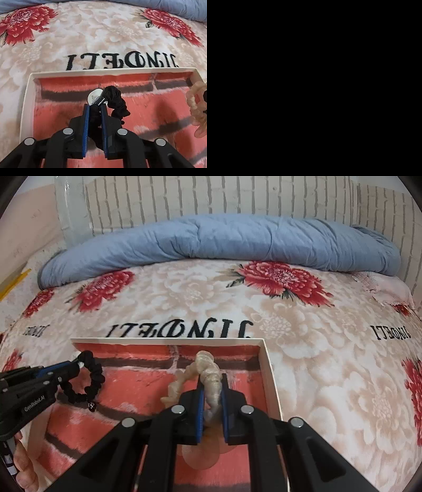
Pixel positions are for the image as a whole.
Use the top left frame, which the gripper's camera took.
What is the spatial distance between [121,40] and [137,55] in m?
0.060

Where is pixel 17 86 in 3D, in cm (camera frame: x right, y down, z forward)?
(-15.1, 0.7, 18.3)

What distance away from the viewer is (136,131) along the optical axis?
6.63 inches

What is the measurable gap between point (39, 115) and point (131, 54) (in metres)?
0.213

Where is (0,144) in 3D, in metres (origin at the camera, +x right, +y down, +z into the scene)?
(-0.148, 0.094, 0.119)

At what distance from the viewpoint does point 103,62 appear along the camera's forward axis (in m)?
0.241

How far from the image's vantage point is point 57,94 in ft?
0.603

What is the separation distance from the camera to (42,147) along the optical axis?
62mm

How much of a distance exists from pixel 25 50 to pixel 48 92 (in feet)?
0.456

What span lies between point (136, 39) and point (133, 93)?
6.46 inches

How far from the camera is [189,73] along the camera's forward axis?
23.6 cm

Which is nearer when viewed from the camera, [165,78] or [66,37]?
[165,78]

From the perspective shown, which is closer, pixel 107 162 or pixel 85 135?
pixel 85 135

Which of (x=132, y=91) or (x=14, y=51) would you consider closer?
(x=132, y=91)

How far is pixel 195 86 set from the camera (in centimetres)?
15.1

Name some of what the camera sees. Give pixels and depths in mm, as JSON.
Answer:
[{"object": "shallow white tray", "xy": [29, 94], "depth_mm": 151}, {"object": "cream scrunchie", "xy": [196, 104], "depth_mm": 142}, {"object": "black scrunchie", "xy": [116, 102], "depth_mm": 126}]

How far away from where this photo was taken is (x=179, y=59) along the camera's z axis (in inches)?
11.18

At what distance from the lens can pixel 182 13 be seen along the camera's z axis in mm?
478
